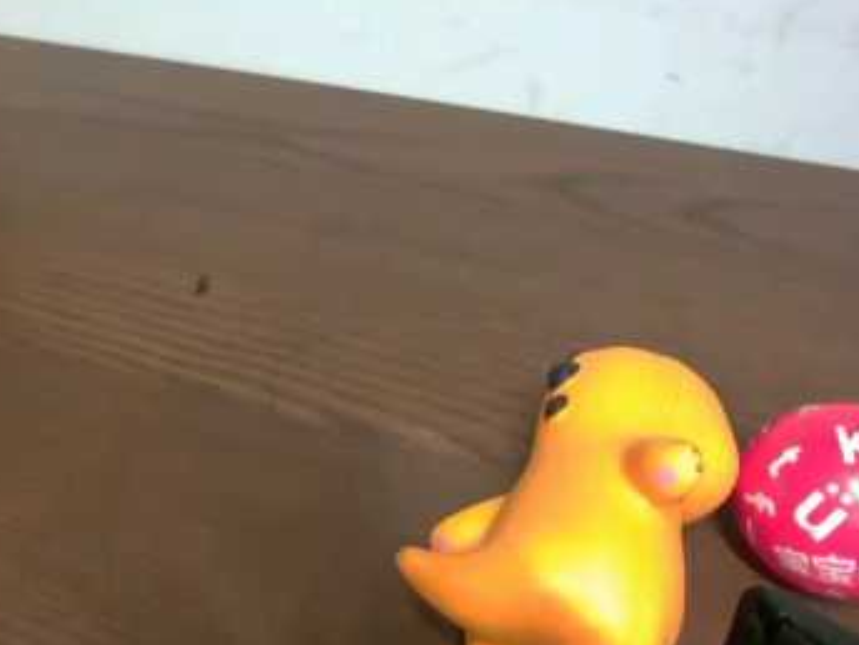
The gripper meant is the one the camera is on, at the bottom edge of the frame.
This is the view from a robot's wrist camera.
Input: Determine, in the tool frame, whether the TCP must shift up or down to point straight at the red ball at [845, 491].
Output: down
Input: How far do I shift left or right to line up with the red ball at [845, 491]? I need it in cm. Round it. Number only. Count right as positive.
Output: 16
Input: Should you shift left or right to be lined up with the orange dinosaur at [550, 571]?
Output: right
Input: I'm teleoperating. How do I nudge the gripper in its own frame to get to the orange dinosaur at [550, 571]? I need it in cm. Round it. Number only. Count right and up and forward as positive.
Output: (6, -7, 9)
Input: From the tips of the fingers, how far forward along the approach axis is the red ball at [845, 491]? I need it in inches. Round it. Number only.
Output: 5
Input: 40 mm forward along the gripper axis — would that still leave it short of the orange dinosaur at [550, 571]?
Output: yes
